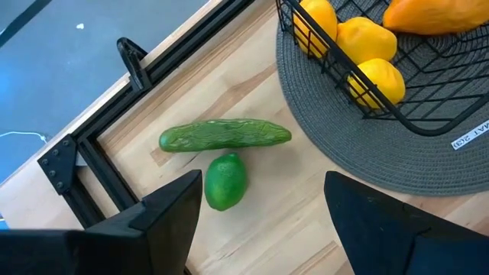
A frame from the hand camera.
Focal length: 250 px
> Which arrow key, left or right, moves a cursor on this image from the lime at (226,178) toward the yellow lemon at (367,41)?
Right.
> If the robot grabbed at the view's centre and missed the yellow lemon, which way should the next attempt move, left or right?
Right.
> Viewed upside down, would the yellow lemon look higher in the photo than the cucumber?
No.
> Ranked by vertical place in the image, with rank 1 nearest the top edge, which of the yellow lemon or the cucumber has the higher-numbered rank?
The cucumber.
